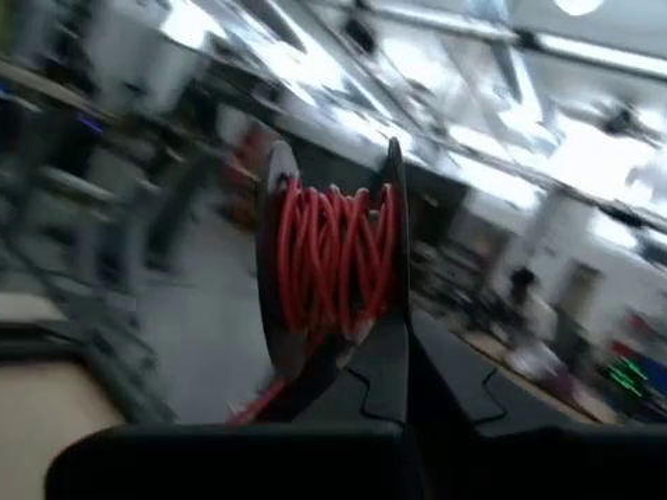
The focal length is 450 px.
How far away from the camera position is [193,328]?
9.855 ft

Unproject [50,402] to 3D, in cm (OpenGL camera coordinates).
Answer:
(-33.2, -17.9, -54.8)

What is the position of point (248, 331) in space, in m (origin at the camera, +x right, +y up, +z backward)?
(-0.622, -0.598, -3.358)

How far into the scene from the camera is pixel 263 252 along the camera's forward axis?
11.8 centimetres

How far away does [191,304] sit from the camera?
335.7cm

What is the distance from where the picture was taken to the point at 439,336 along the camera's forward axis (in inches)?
3.41

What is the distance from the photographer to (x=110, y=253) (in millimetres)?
1962

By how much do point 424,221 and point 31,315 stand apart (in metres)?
2.174

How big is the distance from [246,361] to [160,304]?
2.458 ft

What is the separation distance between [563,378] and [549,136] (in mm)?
2659

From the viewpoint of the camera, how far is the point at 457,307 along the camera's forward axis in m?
2.751

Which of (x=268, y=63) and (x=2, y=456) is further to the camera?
(x=268, y=63)

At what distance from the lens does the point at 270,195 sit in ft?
0.393

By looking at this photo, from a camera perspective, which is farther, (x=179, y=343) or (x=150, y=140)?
(x=150, y=140)

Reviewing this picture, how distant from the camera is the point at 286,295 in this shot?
11.9cm

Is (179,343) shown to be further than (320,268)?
Yes

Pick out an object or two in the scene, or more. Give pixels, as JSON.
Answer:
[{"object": "wire", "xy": [330, 257]}]

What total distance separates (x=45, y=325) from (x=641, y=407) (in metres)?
2.566
